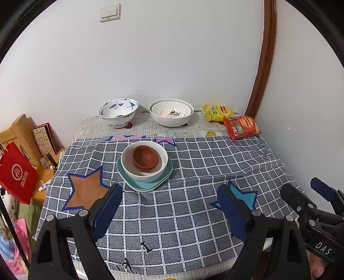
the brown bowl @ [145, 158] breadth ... 7.3 cm
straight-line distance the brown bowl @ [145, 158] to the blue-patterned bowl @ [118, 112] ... 35.5 cm
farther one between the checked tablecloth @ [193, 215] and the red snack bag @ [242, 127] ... the red snack bag
